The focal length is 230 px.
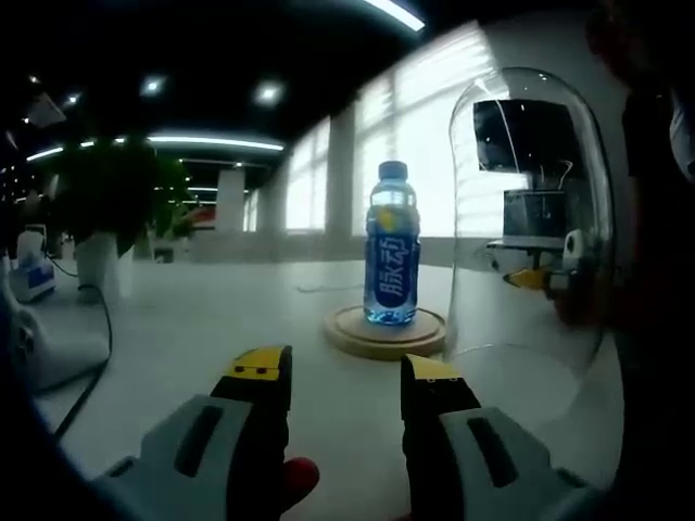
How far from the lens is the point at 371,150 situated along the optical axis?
2379 millimetres

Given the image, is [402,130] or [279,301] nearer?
[279,301]

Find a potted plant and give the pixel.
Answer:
(103, 195)

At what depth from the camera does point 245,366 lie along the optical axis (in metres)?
0.081

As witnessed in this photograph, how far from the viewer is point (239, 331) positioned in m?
0.262

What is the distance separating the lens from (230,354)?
199 millimetres

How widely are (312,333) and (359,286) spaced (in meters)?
0.346

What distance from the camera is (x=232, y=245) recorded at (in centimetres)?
103.5

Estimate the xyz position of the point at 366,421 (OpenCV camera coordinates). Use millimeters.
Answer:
(10, 113, 123)

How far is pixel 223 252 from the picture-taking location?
3.287 feet

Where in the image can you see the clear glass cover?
[532,217]

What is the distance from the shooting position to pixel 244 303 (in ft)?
1.285

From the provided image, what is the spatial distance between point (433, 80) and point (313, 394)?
2.311 m

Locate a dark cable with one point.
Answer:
[110, 339]

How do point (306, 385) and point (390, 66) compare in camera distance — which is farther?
point (390, 66)

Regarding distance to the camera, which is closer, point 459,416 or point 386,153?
point 459,416

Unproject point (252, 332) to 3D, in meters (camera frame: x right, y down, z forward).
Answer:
(-0.129, 0.104, 0.265)

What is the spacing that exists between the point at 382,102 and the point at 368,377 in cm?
270.0

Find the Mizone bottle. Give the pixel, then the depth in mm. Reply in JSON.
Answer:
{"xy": [391, 244], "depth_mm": 267}

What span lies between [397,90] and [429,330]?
252.1cm

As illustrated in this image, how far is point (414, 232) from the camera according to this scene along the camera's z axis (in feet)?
0.881

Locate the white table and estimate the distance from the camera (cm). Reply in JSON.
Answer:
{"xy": [217, 326], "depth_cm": 26.7}
